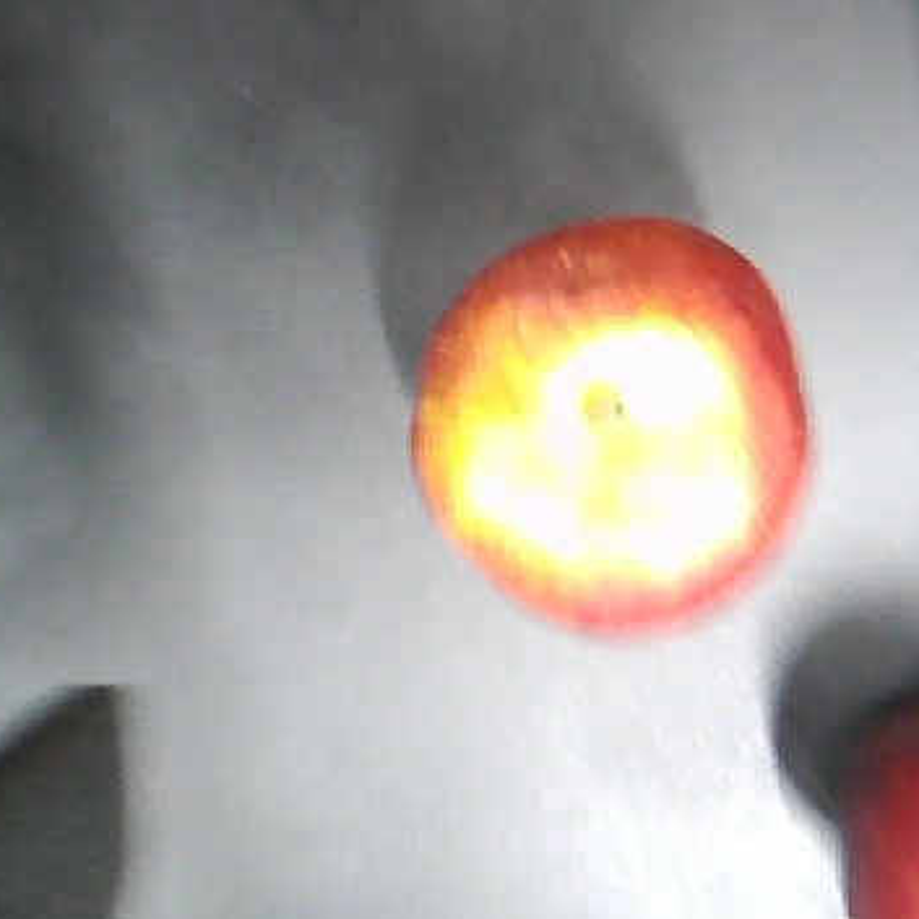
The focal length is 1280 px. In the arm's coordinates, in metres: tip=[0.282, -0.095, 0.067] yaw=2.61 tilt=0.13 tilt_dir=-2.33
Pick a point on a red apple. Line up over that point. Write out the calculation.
Red apple: at (610, 423)
Going straight down, the gripper lands at: (565, 526)
Gap right in the picture ≈ 0.006 m
Gap up in the picture ≈ 0.017 m
Picture right, in the arm's axes = (cos(yaw), sin(yaw)) = (cos(2.61), sin(2.61)) = (-0.862, 0.507)
Picture up, in the arm's axes = (-sin(yaw), cos(yaw)) = (-0.507, -0.862)
Move = gap right × picture right + gap up × picture up = 0.006 × (-0.862, 0.507) + 0.017 × (-0.507, -0.862) = (-0.014, -0.012) m
New position = tip + move = (0.282, -0.095) + (-0.014, -0.012) = (0.268, -0.107) m
Distance to move = √((-0.014)² + (-0.012)²) = 0.018 m
Lined up already (within 0.02 m)? 0.018 < 0.02, so yes
